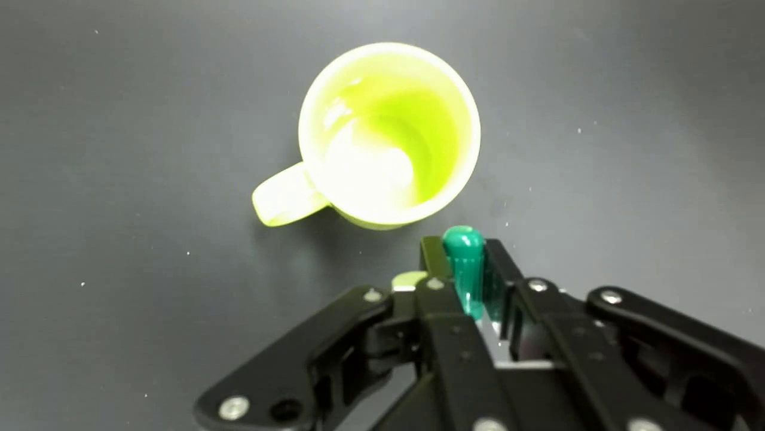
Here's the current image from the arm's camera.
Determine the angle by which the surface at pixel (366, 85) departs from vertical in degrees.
1
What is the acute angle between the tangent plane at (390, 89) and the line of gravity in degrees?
0
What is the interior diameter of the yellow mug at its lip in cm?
7.7
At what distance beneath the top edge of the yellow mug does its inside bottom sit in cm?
9.3
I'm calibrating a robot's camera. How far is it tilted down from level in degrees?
85
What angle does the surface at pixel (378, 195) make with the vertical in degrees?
86
